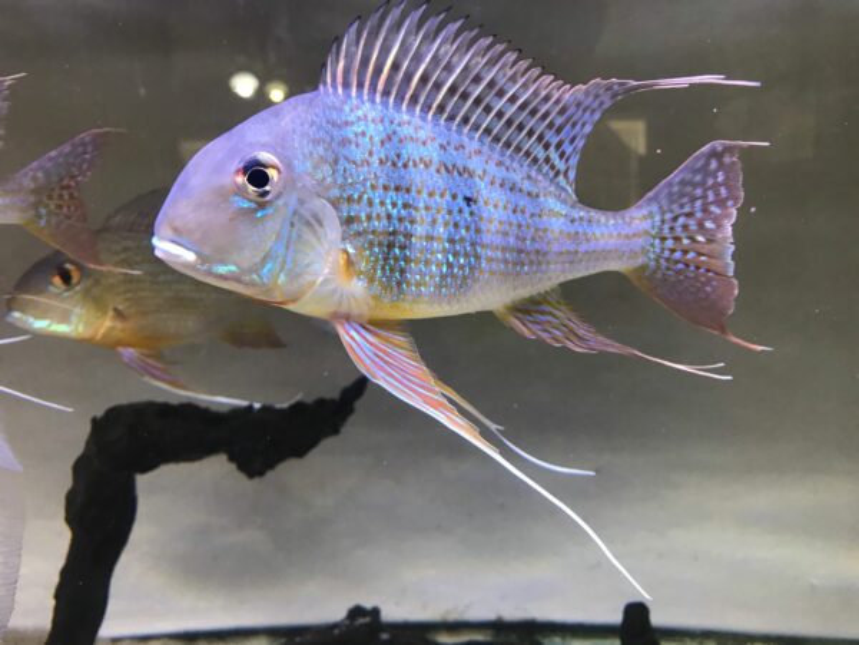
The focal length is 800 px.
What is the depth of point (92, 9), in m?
0.34
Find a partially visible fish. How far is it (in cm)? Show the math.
Location: (135, 303)
Opposite edges: (23, 274), (281, 340)
Size in pixels = √((281 − 23)² + (340 − 274)²) = 266 px
True size ≈ 9.8 cm
Distance = focal length × true size ÷ size in pixels = 800 × 9.8 ÷ 266 = 29.5 cm
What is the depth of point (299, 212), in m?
0.19
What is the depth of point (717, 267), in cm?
23.1
